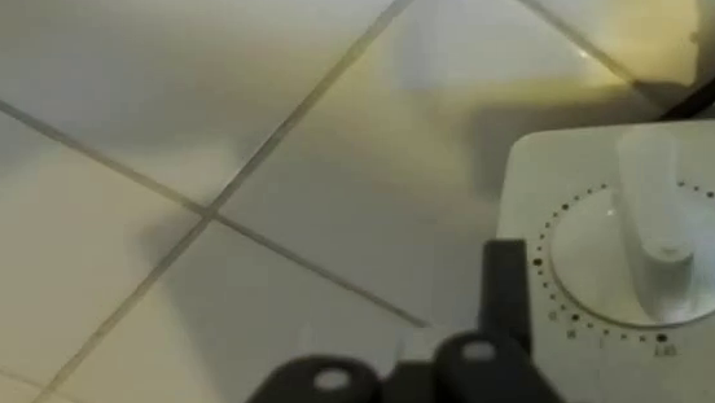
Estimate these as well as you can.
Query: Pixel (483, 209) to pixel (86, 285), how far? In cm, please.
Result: 12.9 centimetres
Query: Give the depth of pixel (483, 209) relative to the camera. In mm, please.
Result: 275 millimetres
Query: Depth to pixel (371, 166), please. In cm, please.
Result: 26.9 centimetres
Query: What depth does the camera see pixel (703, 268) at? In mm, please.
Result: 177 millimetres
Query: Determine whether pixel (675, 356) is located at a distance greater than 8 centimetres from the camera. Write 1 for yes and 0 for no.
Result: 1
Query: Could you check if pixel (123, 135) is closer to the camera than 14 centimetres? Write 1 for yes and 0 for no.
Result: 0
